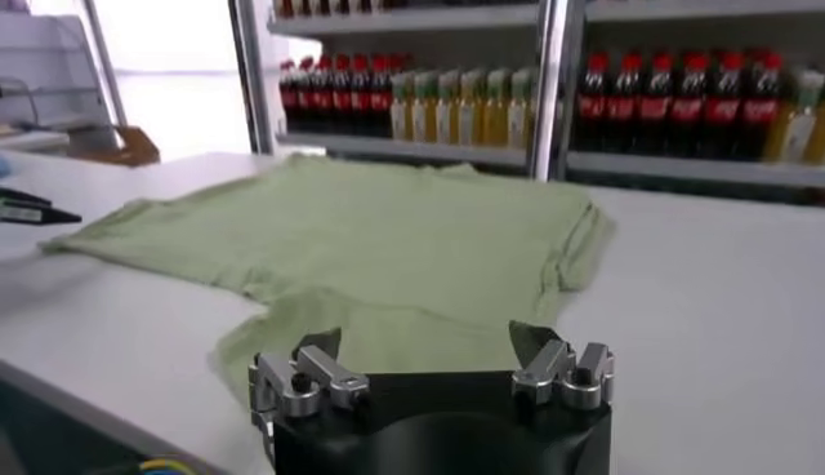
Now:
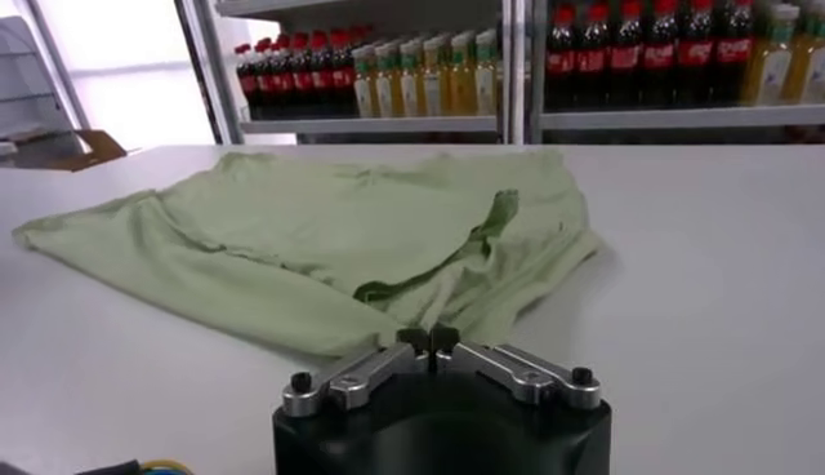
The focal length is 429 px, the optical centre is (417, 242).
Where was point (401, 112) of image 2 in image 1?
[433, 139]
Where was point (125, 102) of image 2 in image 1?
[163, 103]
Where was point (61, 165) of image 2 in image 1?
[98, 157]
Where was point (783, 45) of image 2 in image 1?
[807, 111]
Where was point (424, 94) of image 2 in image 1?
[457, 124]
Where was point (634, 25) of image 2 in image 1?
[665, 78]
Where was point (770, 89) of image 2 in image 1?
[792, 151]
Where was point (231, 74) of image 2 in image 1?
[270, 87]
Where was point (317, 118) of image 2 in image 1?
[351, 136]
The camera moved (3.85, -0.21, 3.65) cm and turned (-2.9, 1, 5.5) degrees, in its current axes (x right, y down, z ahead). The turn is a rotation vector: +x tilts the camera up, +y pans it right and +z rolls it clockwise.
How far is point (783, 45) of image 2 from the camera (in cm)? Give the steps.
Same point in image 1: (807, 111)
Lens distortion: small
Without the rotation = (807, 111) rotated by (2.9, -1, -5.5) degrees = (785, 52)
Parallax in y = 52 - 45 = 7 px, too small to triangulate
Estimated depth ≈ 87.3 cm
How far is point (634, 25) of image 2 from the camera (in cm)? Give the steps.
Same point in image 1: (665, 78)
Lens distortion: small
Without the rotation = (665, 78) rotated by (2.9, -1, -5.5) degrees = (642, 31)
Parallax in x = 642 - 634 = 8 px, too small to triangulate
Estimated depth ≈ 95.6 cm
